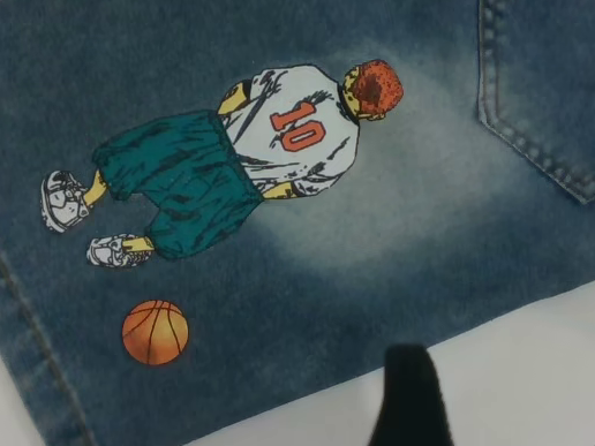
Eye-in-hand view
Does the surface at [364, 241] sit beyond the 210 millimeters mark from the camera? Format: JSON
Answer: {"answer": true}
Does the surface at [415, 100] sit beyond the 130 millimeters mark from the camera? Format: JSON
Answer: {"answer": true}
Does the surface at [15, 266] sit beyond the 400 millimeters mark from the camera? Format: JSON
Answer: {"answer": false}
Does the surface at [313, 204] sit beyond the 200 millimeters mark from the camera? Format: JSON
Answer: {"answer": true}
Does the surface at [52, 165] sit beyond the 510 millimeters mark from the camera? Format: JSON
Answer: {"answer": false}
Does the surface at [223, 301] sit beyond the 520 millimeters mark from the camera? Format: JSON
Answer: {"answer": false}
